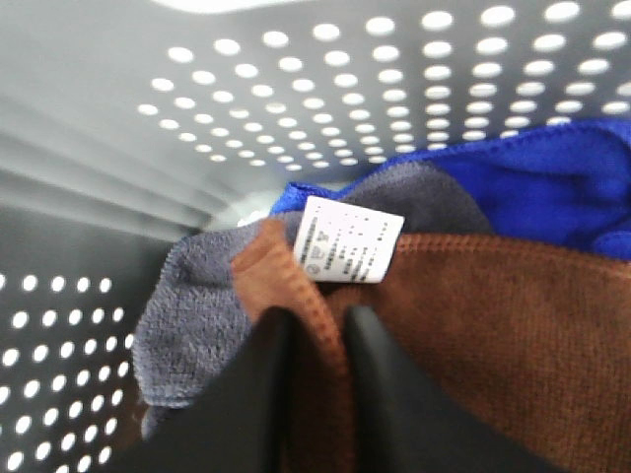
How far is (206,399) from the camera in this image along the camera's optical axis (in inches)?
3.06

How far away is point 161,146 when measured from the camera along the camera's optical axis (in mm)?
146

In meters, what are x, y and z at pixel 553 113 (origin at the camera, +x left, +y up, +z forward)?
(-0.061, 0.026, 0.125)

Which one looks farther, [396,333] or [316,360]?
[396,333]

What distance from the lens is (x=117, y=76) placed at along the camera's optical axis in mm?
108

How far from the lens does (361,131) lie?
14.4 centimetres

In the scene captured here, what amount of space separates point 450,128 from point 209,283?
93 millimetres

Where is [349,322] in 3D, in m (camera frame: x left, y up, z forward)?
(-0.008, -0.025, 0.111)

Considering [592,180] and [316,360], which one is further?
[592,180]

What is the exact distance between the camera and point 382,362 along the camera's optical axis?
0.090 m

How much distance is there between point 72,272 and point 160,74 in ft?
0.250

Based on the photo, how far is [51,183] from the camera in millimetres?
134

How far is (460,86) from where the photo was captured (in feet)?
0.375

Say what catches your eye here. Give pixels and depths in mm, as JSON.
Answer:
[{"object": "brown towel", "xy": [474, 336], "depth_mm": 120}, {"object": "grey cloth", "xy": [192, 314], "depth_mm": 156}, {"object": "blue cloth", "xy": [553, 187], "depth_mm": 148}, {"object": "small white tag", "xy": [348, 239], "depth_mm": 130}]

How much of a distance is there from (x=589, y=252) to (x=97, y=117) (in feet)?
0.421

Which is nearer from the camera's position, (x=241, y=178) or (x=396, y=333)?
(x=396, y=333)

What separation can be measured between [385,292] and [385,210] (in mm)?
29

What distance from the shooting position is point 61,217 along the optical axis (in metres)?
0.143
